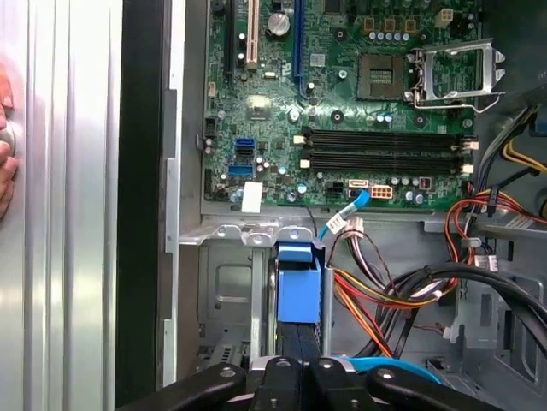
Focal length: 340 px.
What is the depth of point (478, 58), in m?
0.29
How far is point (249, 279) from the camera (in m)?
0.33
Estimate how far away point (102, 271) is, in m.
0.33
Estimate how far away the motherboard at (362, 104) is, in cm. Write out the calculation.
Real size ≈ 23.5 cm
Edges: (206, 104), (472, 104)
Size in pixels = 472 − 206 = 266 px
Depth = focal length × real size ÷ size in pixels = 340 × 23.5 ÷ 266 = 30.0 cm
